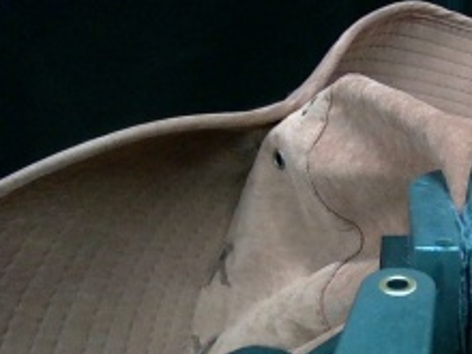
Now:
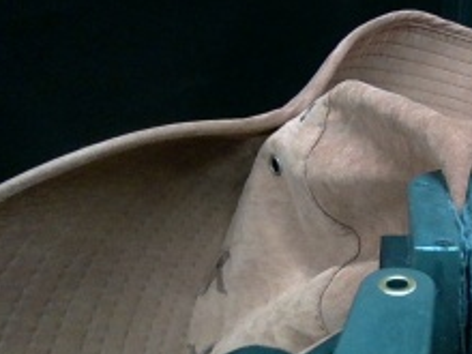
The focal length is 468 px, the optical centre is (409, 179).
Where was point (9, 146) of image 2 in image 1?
[22, 109]
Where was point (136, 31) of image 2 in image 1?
[142, 1]
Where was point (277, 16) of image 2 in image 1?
out of view
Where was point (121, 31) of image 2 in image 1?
[128, 0]
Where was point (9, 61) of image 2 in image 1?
[23, 26]
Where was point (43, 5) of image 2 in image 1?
out of view
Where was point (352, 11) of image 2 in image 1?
out of view
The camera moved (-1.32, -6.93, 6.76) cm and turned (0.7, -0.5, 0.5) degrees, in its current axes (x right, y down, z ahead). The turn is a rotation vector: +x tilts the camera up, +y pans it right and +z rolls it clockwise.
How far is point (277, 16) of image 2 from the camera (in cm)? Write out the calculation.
Same point in image 1: out of view, so can't triangulate
Depth by eye ≈ 119.6 cm
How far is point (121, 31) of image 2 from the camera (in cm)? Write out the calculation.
Same point in image 1: (128, 0)
Lens distortion: small
Corrected for the turn = (128, 0) rotated by (-0.7, 0.5, -0.5) degrees = (133, 10)
Disparity in y = 10 − 31 = -21 px
Pixels from centre = 10 − 179 = -169 px
Depth = (focal length × move down − pixels from centre × move ahead) ÷ disparity = (468 × (-6.93) − (-169) × 6.76) ÷ (-21) = (-3243.24 − (-1142.44)) ÷ (-21) = -2100.8 ÷ (-21) = 100.0 cm
